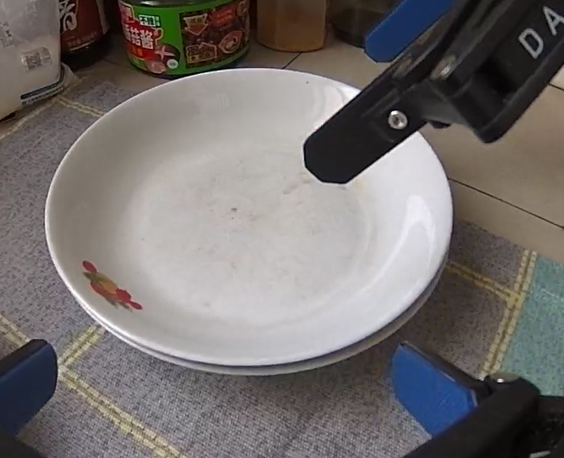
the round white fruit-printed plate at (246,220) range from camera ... 25.6 cm.
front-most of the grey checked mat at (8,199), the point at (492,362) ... The point at (492,362).
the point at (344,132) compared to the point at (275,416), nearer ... The point at (344,132).
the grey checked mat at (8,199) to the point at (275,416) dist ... 19.2 cm.
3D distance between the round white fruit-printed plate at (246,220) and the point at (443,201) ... 9.5 cm.
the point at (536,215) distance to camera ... 27.1 cm.
